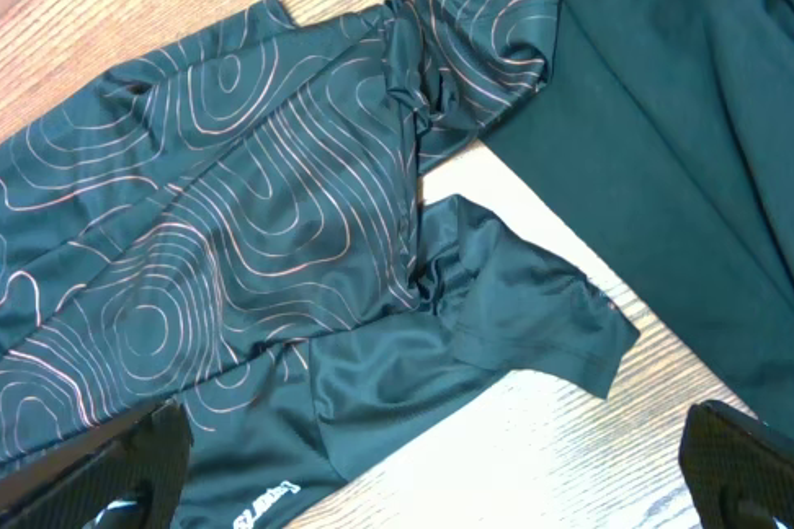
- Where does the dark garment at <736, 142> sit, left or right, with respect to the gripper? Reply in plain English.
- Right, that's it.
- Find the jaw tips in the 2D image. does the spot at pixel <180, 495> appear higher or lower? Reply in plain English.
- In the 2D image, the spot at pixel <180, 495> appears lower than the jaw tips.
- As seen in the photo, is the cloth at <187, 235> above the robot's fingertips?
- Yes.
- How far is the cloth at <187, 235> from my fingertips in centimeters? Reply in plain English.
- 32.8 centimeters in a straight line.
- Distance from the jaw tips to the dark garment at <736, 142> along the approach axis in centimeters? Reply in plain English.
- 21.0 centimeters forward.
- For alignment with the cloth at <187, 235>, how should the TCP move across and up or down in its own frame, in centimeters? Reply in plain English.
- You'd move 17.6 centimeters left and 8.5 centimeters down.
